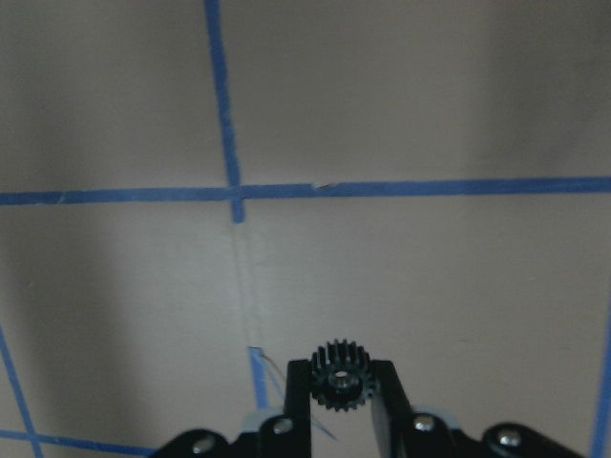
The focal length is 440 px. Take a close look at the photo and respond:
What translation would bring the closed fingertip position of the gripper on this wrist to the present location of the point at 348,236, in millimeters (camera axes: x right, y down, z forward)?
(16, -53, 139)

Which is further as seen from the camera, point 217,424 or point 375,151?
point 217,424

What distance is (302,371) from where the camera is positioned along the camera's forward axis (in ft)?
0.49

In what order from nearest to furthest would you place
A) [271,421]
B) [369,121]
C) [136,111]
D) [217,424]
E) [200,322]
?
[271,421]
[369,121]
[136,111]
[200,322]
[217,424]

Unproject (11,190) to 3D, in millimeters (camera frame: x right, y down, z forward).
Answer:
(-227, -30, 340)

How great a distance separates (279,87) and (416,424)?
21.9cm

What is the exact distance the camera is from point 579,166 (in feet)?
0.85

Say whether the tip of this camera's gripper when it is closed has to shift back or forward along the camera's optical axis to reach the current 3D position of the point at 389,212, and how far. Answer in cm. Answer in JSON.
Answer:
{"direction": "forward", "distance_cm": 12.9}

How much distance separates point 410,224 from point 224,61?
0.16 metres

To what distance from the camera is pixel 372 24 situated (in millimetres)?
256

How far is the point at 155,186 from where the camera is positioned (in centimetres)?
31.5

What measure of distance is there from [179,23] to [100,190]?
5.21 inches

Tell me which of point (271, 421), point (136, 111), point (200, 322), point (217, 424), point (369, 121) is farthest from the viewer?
point (217, 424)

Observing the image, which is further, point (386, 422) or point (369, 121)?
point (369, 121)

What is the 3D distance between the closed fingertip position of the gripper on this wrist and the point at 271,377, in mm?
201

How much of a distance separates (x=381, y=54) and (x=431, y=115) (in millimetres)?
47

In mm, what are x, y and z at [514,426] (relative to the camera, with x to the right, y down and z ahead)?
(51, 49, 110)

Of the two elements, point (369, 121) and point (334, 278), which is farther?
point (334, 278)

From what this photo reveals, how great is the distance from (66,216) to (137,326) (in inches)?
4.03

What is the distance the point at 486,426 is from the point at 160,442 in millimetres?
275

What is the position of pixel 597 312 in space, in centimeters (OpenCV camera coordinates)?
(18.6, 5.4, 28.3)

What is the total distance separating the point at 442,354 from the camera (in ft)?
1.03

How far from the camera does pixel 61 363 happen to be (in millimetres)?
388

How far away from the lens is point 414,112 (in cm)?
26.6

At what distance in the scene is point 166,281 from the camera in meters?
0.34

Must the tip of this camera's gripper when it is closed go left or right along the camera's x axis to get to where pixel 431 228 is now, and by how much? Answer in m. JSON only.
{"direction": "right", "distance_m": 0.068}

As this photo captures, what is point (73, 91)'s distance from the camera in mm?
305
